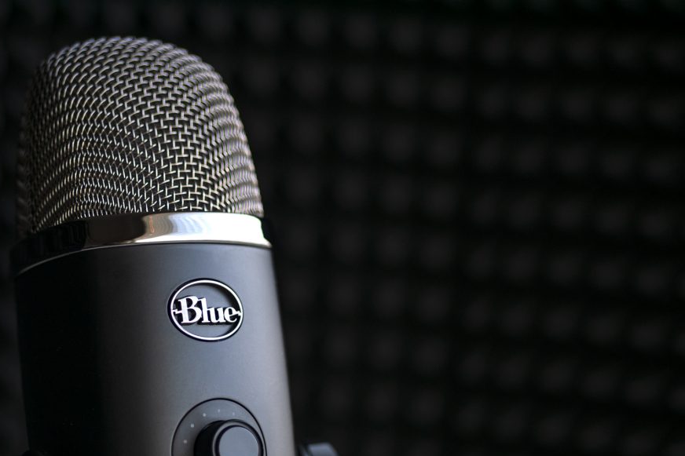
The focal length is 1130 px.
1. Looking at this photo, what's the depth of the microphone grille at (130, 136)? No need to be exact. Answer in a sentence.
The microphone grille at (130, 136) sits about 36 centimeters away.
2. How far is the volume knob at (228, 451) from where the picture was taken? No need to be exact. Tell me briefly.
Around 34 centimeters.
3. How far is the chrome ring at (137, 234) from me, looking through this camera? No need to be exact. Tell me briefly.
Looks like 35 centimeters.
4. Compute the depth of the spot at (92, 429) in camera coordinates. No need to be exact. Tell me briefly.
Around 35 centimeters.
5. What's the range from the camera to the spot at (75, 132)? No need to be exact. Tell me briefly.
Around 37 centimeters.
